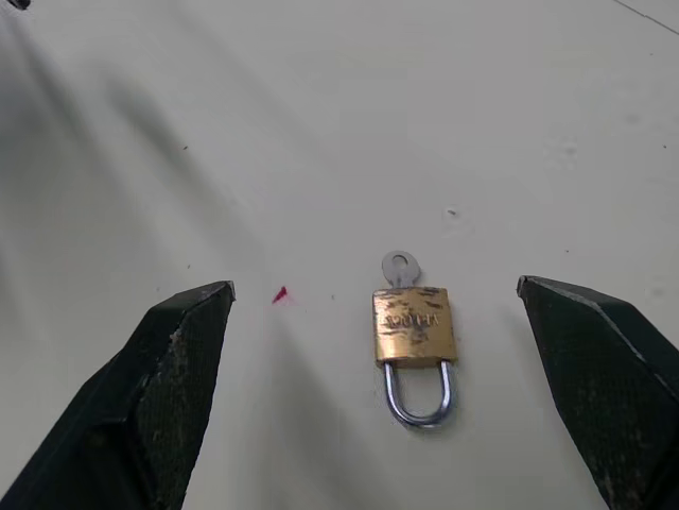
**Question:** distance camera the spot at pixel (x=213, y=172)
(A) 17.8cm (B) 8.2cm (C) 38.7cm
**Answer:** A

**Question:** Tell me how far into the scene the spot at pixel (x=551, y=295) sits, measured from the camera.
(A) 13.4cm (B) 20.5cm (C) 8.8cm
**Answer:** C

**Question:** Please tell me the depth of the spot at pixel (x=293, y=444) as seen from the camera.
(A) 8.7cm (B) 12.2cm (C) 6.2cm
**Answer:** B

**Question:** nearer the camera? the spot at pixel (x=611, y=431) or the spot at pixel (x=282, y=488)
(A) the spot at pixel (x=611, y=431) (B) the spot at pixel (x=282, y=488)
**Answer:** A

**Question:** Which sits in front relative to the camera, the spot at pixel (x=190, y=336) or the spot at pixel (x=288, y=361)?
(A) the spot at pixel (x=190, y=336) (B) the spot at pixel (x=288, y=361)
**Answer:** A

